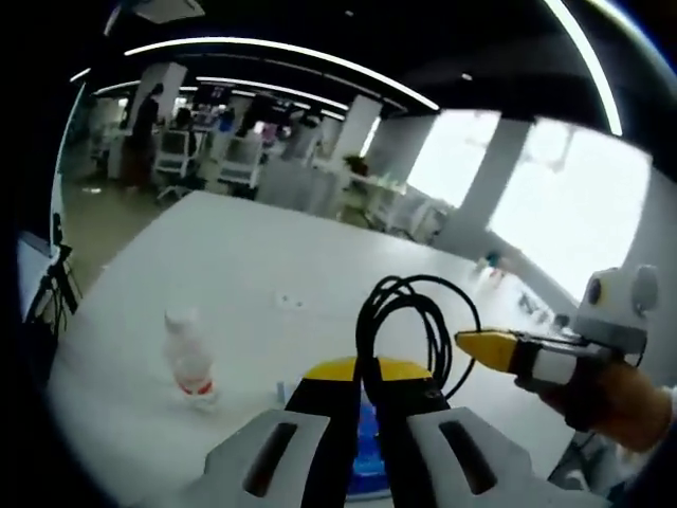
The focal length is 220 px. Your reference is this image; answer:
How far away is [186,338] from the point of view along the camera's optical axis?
0.491ft

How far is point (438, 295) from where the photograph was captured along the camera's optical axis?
2.518 feet

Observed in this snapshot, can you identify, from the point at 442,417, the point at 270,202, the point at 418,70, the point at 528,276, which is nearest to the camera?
the point at 442,417

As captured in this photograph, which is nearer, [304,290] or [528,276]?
[304,290]

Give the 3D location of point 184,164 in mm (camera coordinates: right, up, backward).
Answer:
(-1996, 1082, -1786)

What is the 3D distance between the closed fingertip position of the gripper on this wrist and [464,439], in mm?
87

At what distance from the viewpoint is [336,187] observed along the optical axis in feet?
4.140

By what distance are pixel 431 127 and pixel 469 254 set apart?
290.4 centimetres

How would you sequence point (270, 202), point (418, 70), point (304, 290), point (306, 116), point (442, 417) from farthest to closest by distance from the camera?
point (418, 70), point (306, 116), point (270, 202), point (304, 290), point (442, 417)

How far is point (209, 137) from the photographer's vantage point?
3181 millimetres

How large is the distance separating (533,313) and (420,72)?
13.091ft

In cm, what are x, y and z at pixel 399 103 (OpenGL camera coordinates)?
(89.1, 364.0, -424.5)

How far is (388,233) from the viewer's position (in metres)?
2.994

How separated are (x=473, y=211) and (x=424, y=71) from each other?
257.4 centimetres

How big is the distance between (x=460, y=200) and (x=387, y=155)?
9.495 ft

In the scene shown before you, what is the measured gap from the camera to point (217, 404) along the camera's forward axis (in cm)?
21.9

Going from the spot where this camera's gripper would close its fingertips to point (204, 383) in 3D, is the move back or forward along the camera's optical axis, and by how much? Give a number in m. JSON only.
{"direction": "forward", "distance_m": 0.048}

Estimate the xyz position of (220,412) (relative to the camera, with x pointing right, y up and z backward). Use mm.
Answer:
(-194, -210, -212)

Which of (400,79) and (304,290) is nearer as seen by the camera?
(304,290)

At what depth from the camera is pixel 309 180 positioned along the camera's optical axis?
1.211 m

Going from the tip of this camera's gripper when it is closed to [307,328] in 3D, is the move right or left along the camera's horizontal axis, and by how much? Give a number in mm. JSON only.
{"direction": "left", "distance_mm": 104}

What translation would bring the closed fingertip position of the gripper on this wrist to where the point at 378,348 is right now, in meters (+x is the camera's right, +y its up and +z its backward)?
(0.039, -0.136, -0.325)

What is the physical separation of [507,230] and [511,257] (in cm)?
34.9

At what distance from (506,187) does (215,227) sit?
297.7cm

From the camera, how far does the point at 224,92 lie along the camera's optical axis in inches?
79.25

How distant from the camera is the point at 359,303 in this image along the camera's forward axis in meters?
0.565

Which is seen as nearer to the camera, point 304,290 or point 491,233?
point 304,290
